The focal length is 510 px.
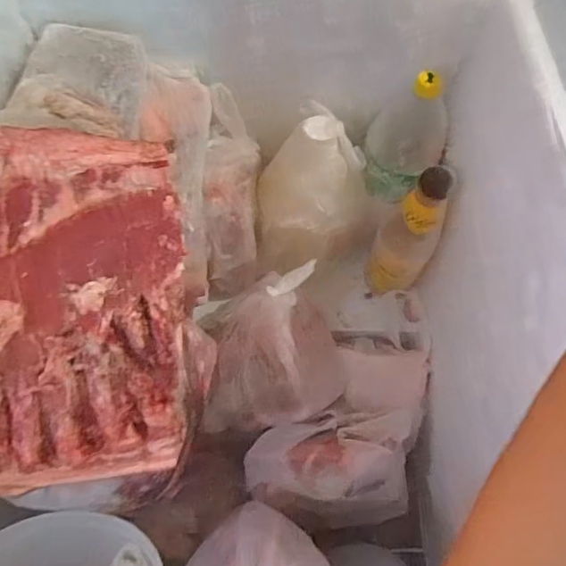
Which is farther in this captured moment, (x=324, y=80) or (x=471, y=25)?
(x=324, y=80)

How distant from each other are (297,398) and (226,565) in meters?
0.235

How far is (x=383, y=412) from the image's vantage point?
0.713m

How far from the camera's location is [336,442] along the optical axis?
0.644 metres

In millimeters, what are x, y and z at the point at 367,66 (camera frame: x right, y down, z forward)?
(101, -260, 607)

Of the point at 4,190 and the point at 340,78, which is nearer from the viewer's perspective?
the point at 4,190

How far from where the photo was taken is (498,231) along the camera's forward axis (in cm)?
54.6

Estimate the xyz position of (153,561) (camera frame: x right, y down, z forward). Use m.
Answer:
(-0.128, 0.275, 0.499)

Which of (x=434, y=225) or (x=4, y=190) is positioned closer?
(x=4, y=190)

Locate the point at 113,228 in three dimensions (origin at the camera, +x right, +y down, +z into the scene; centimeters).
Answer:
(-14.5, -4.7, 43.5)

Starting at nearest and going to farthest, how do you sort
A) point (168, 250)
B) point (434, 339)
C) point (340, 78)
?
point (168, 250)
point (340, 78)
point (434, 339)

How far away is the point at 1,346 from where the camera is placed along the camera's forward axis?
1.386 feet

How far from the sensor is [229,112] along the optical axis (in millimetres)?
664

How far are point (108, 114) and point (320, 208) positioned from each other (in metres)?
0.288

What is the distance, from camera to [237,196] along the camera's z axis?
2.191 ft

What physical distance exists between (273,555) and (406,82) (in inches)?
21.14

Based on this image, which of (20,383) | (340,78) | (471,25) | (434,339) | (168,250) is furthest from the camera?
(434,339)

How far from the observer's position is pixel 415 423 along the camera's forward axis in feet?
2.223

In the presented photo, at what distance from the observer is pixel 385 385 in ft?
2.393

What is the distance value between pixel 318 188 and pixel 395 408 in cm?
32.5

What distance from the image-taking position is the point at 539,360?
1.515ft

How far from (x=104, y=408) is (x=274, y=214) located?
36.6cm

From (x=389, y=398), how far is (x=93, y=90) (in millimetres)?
542
